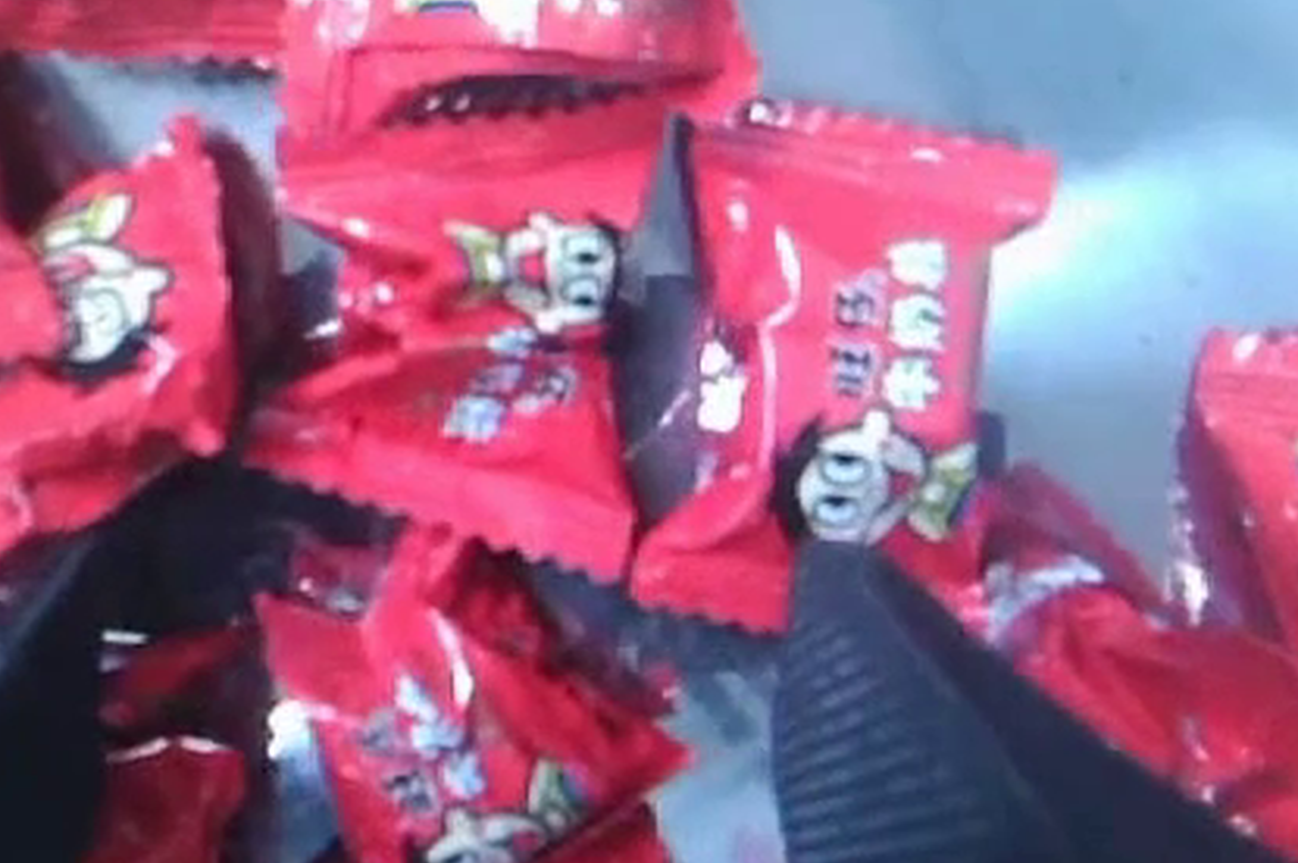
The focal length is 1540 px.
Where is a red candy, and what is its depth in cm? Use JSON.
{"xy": [849, 229], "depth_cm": 12.4}
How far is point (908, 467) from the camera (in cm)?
12.4
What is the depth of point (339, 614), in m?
0.126
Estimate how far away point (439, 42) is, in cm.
10.7
